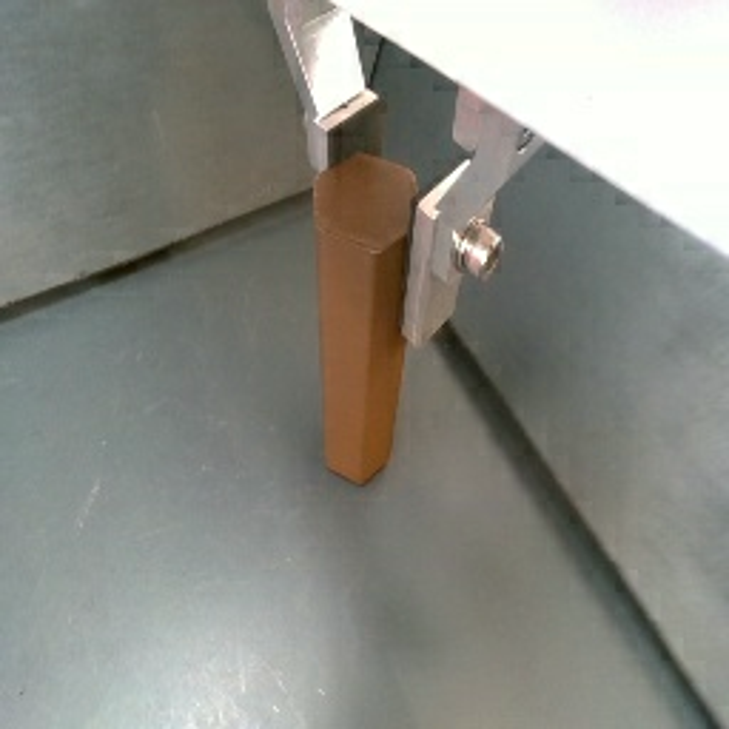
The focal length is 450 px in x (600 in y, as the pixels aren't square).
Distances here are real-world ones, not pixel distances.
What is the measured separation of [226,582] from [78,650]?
0.175 feet

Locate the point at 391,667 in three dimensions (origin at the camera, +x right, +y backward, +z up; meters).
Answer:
(0.013, -0.165, -0.084)

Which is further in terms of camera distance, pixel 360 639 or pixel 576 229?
pixel 576 229

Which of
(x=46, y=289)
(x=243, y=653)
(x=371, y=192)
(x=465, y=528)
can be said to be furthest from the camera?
(x=46, y=289)

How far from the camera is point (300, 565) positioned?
18.0 cm

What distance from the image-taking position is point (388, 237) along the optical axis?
124mm

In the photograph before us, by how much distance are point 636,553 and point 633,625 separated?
24 millimetres

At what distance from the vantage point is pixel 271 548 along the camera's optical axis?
181 mm

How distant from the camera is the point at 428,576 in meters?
0.181

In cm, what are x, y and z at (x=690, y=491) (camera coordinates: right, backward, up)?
(12.6, -16.7, -3.5)

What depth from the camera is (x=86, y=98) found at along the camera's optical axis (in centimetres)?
21.8

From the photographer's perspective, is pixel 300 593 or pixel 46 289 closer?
pixel 300 593

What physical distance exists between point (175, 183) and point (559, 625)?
243mm

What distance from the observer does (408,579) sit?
0.180 m

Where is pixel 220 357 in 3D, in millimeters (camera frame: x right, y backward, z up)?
(-67, -222, 4)

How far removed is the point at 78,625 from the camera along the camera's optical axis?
163mm

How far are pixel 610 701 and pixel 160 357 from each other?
222 mm

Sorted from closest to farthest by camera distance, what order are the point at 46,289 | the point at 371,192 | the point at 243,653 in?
the point at 371,192
the point at 243,653
the point at 46,289

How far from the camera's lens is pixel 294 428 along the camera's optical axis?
20.7 centimetres

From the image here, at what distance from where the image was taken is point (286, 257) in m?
0.256

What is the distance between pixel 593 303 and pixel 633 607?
3.80 inches

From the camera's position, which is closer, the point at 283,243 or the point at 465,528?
the point at 465,528
